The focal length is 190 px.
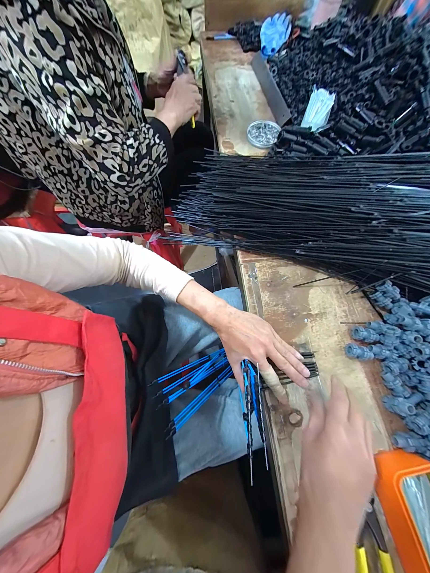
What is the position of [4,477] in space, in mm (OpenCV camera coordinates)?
(-161, 147, 142)

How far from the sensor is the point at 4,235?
201 millimetres

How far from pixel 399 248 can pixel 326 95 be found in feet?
1.57

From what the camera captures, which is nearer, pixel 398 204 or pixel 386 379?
pixel 386 379

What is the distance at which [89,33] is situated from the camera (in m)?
0.33

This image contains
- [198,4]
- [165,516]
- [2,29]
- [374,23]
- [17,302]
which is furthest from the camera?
[198,4]

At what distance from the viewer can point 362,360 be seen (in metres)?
0.33

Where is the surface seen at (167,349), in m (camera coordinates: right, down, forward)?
(-0.108, 0.145, 0.425)

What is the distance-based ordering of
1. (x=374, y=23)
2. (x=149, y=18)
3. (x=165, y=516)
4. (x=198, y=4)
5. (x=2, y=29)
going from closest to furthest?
(x=2, y=29)
(x=165, y=516)
(x=374, y=23)
(x=149, y=18)
(x=198, y=4)

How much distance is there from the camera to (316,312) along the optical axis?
356 millimetres

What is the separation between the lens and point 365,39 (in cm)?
49.3

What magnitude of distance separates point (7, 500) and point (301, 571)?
10.69 inches

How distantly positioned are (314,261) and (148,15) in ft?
6.10

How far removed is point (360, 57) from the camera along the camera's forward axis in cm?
49.6

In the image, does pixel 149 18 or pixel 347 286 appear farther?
pixel 149 18

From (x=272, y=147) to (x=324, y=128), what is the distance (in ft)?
0.44

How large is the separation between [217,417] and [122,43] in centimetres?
95.7

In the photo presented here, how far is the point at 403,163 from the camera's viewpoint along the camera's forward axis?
15.73 inches

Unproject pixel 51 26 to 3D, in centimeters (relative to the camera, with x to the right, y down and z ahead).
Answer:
(-24.8, -39.6, 28.2)

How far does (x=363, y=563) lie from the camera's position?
238 mm

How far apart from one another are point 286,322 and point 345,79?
68.4 centimetres

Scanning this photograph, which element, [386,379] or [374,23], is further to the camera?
[374,23]

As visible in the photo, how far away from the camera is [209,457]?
1.150 feet
